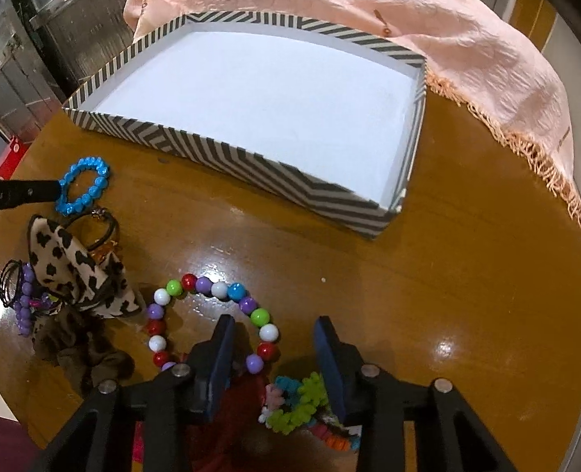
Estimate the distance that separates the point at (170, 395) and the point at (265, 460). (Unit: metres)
Approximately 0.088 m
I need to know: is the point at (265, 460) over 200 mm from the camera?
No
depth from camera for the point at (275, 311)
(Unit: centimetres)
Approximately 13.1 cm
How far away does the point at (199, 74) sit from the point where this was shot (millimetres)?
Approximately 212 mm
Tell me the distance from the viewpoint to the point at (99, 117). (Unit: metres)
Approximately 0.150 m
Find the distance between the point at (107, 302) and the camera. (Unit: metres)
Approximately 0.104 m
